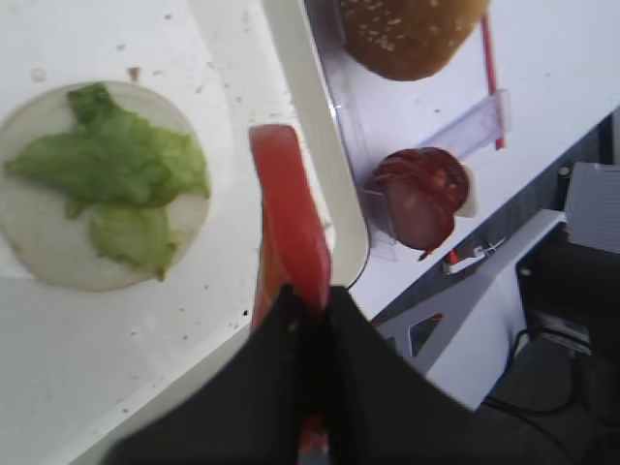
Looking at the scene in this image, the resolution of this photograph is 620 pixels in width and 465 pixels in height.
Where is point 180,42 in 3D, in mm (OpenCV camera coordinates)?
(-64, -83, 235)

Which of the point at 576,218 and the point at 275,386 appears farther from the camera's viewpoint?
the point at 576,218

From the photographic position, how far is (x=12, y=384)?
219 millimetres

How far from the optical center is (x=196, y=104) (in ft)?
0.81

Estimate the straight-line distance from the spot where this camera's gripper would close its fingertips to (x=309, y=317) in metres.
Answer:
0.02

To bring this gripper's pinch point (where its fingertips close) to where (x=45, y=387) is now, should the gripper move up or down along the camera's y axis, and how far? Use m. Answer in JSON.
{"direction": "down", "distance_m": 0.057}

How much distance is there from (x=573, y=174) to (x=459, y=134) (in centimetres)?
182.0

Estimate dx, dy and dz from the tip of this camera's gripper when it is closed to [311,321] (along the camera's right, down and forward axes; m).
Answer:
(-0.001, -0.003, -0.015)

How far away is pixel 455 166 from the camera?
295 millimetres

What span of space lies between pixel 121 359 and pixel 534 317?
36.7 centimetres

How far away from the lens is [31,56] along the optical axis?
0.655ft

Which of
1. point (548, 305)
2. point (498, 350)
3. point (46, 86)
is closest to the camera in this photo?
point (46, 86)

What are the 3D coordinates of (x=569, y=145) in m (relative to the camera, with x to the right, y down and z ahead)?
(0.267, -0.067, 0.495)

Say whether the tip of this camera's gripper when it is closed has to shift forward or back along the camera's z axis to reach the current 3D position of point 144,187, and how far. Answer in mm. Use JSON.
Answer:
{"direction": "forward", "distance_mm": 91}

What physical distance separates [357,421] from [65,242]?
0.605ft

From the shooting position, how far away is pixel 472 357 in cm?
47.1

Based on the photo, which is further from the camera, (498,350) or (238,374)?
(498,350)

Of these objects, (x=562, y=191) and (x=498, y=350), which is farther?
(x=562, y=191)

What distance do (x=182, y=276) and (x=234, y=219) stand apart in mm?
43

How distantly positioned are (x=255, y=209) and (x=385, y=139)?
113 millimetres

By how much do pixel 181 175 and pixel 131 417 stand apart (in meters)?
0.14

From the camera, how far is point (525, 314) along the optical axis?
455 millimetres

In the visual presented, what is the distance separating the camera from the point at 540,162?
0.47 m

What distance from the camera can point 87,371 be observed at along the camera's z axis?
239 mm

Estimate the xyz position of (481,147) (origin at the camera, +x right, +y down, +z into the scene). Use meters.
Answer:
(0.144, -0.053, 0.402)

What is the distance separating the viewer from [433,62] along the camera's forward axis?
24.0cm

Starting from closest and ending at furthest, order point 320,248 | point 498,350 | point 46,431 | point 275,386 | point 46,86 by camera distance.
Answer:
point 275,386, point 320,248, point 46,86, point 46,431, point 498,350
